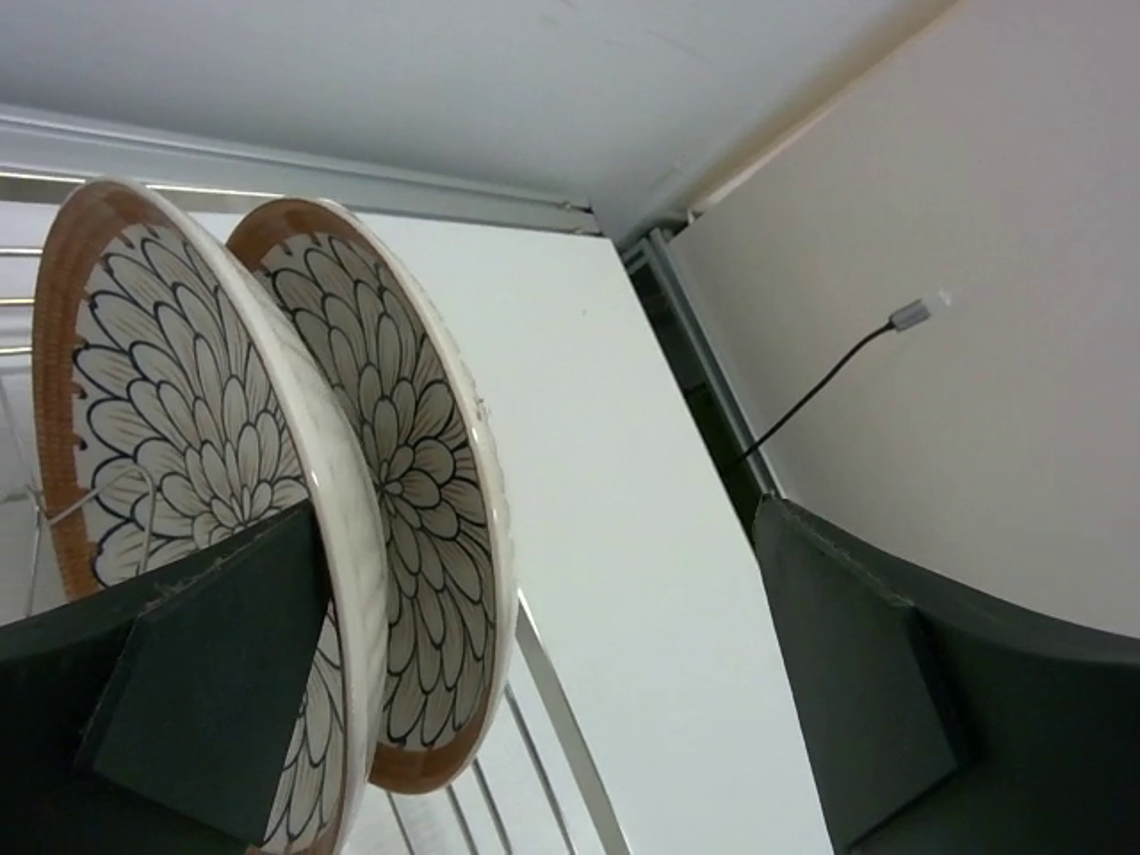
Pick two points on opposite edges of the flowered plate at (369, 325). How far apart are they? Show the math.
Actual size ≈ 15.6 cm
Edge pixels: (323, 203), (471, 757)
Size in the image = √((471 − 323)² + (757 − 203)²) = 573 px
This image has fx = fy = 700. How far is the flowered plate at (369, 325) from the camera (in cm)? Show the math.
Distance from the camera = focal length × actual size ÷ size in the image = 700 × 15.6 ÷ 573 = 19.1 cm
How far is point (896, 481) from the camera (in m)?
0.730
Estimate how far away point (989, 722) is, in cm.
6.7
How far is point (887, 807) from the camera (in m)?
0.090
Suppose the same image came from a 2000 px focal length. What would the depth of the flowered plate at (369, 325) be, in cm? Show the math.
Distance from the camera = focal length × actual size ÷ size in the image = 2000 × 15.6 ÷ 573 = 54.5 cm
